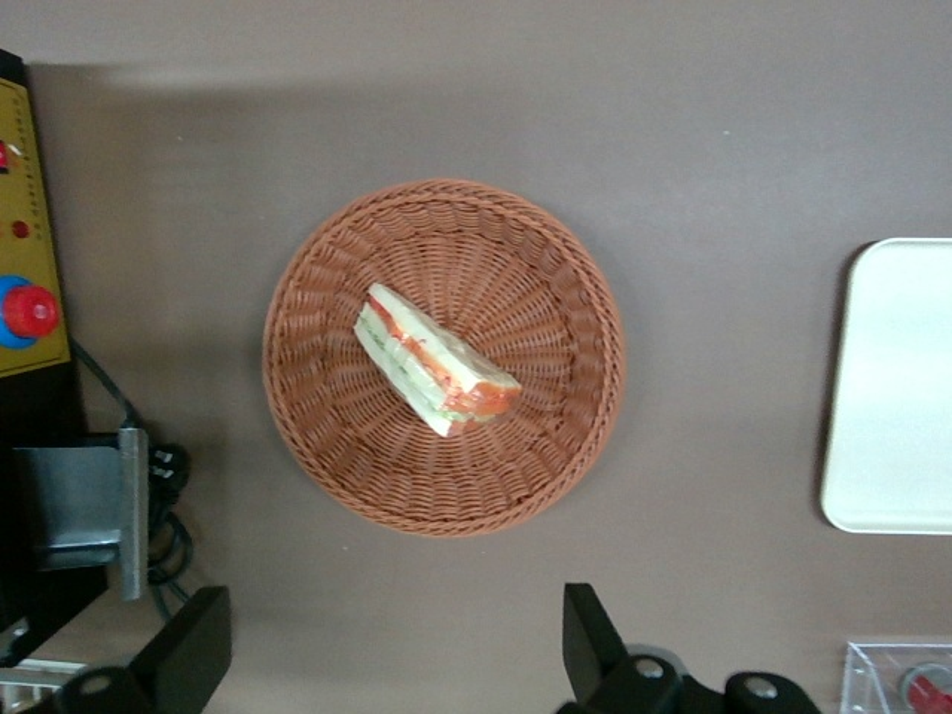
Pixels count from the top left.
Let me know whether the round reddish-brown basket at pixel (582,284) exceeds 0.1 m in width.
yes
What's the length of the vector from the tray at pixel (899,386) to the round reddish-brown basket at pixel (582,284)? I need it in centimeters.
30.7
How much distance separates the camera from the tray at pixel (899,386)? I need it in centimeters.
50.7
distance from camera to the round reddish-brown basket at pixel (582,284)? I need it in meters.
0.452
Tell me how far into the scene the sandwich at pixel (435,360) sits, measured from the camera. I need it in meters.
0.413
